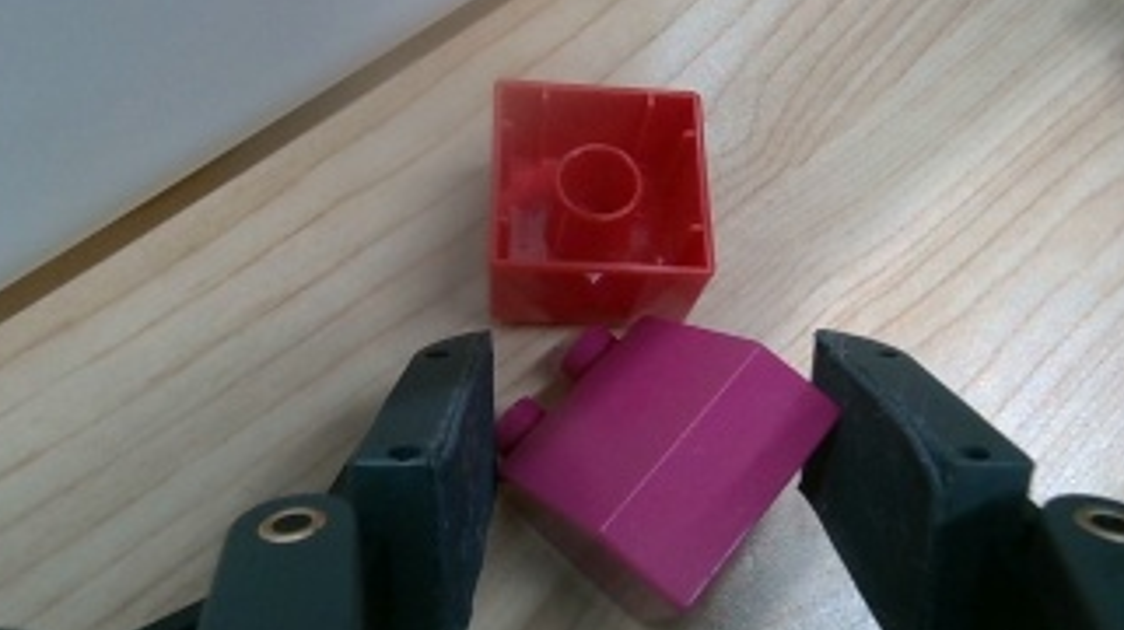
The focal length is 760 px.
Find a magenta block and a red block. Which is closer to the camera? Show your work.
Magenta block: at (646, 474), depth ≈ 8.0 cm
Red block: at (625, 180), depth ≈ 10.2 cm
Depths: 8.0 < 10.2
Closer: magenta block
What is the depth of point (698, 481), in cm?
8.0
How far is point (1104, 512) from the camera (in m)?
0.066
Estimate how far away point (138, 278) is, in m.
0.120
